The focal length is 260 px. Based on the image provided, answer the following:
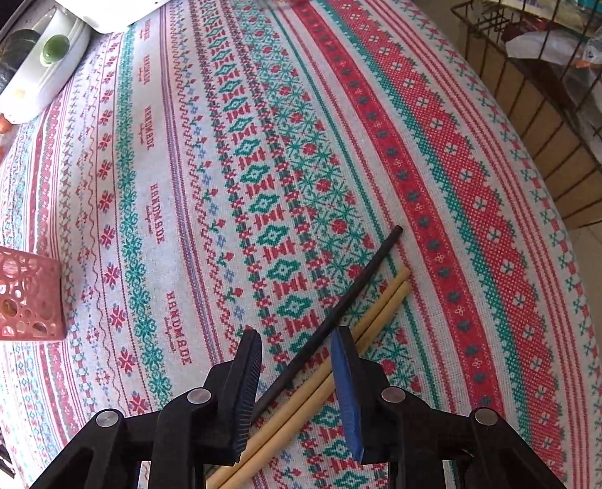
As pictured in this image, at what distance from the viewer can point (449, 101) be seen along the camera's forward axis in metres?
0.14

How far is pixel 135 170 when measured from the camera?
0.19 metres

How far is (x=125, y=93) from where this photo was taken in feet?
0.70

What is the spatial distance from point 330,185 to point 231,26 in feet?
0.55

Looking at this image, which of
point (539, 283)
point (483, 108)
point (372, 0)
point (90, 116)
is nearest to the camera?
point (539, 283)

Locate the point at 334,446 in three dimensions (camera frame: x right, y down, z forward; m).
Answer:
(0.016, 0.095, 0.121)

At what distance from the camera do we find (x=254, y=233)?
0.507ft

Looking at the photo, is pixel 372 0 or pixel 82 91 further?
pixel 82 91

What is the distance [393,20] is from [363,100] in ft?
0.25

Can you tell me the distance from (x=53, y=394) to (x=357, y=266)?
28.0 cm

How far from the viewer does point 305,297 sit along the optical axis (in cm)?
14.0

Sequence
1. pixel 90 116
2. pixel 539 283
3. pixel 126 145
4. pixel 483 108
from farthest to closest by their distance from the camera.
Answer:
pixel 90 116 > pixel 126 145 > pixel 483 108 > pixel 539 283

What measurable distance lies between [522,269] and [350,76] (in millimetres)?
136

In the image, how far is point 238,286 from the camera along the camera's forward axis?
15.1 cm

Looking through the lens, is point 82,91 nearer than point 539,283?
No

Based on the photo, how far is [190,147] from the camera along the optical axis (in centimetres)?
17.8

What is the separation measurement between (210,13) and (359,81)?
168mm

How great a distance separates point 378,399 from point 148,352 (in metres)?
0.14

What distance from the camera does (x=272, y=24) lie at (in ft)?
0.60

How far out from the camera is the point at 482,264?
11.7 cm

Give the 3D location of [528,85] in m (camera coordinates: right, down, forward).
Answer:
(0.247, -0.175, 0.230)

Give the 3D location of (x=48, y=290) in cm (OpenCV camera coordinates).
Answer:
(-20.3, 3.5, 18.2)
